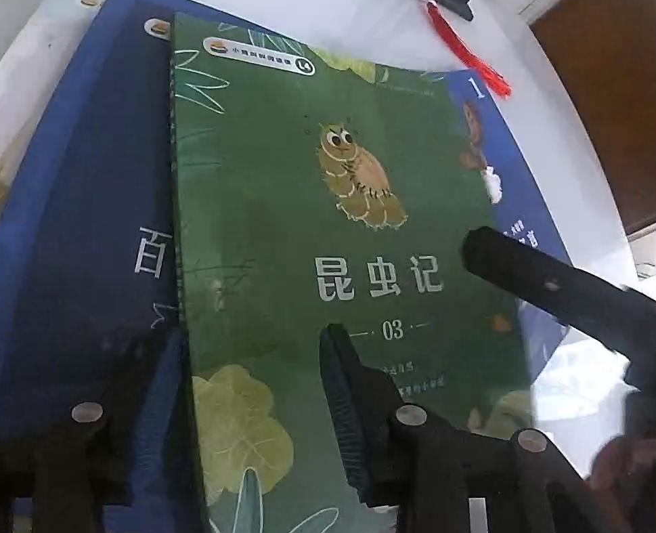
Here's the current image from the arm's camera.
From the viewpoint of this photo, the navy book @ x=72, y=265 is 11.0 centimetres away.
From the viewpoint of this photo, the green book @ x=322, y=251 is 15.8 centimetres away.
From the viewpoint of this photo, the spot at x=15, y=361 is 9.2 centimetres away.
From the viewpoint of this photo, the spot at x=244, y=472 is 11.7 centimetres away.
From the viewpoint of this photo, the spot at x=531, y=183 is 32.1 centimetres away.
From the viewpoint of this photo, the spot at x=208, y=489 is 10.9 centimetres away.
